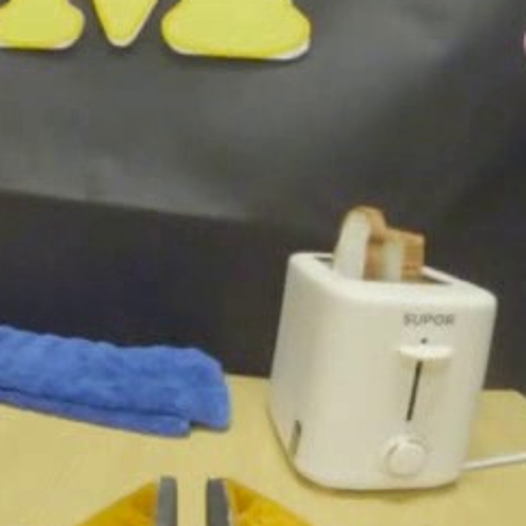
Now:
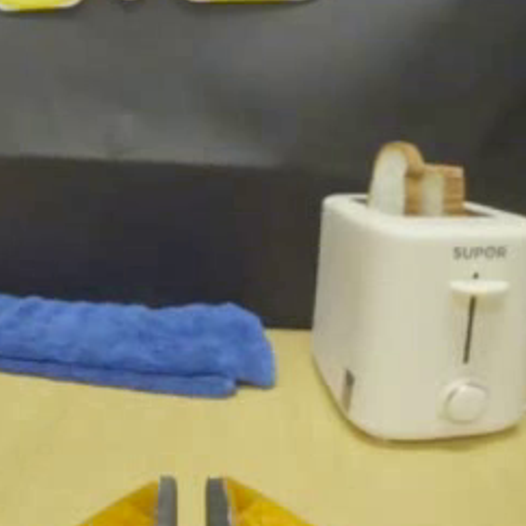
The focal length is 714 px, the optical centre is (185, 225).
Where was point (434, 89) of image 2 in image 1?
[405, 156]
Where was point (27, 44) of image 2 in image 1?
[17, 81]
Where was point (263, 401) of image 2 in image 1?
[215, 442]
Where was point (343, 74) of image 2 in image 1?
[318, 135]
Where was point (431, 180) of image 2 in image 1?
[393, 246]
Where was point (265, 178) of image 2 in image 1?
[235, 231]
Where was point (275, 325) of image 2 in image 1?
[234, 372]
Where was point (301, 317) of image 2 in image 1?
[259, 365]
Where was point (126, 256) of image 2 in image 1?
[95, 294]
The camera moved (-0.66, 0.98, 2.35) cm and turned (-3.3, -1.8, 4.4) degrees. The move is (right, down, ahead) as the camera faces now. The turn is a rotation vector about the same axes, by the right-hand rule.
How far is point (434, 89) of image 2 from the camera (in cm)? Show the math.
Same point in image 1: (405, 156)
Lens distortion: too large to triangulate
Estimated depth ≈ 63.6 cm
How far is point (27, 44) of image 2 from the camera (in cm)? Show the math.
Same point in image 1: (17, 81)
Lens distortion: too large to triangulate
Estimated depth ≈ 73.2 cm
